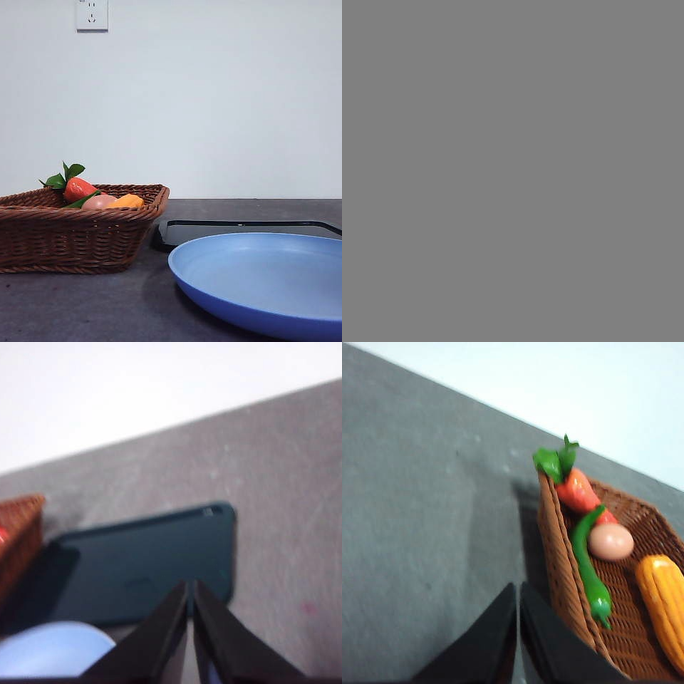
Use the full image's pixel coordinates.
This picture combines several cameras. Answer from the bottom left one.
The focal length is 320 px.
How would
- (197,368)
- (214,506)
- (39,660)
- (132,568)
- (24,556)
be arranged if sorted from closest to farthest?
(39,660), (132,568), (214,506), (24,556), (197,368)

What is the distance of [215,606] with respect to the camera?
0.096 meters

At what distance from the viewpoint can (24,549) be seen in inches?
16.94

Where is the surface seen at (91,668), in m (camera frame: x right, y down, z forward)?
(-0.017, 0.033, 0.069)

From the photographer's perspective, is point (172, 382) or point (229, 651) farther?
point (172, 382)

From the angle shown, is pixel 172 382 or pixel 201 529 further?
pixel 172 382

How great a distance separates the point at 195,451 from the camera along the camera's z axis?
0.586 m

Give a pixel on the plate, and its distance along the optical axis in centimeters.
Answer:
(40,652), 29.6 centimeters

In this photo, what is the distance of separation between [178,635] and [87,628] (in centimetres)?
21.2

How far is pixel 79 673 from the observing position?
0.895 ft

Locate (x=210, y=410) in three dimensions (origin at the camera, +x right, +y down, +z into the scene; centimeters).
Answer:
(8.8, -22.8, 71.3)

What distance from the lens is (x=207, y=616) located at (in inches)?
3.55

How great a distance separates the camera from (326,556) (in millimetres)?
278

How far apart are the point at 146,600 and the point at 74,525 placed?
9.34 inches

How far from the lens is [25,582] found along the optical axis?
15.98 inches

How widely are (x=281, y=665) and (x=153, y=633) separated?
3.2 centimetres

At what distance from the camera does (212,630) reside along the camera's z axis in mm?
82

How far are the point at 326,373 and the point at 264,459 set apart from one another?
308 millimetres
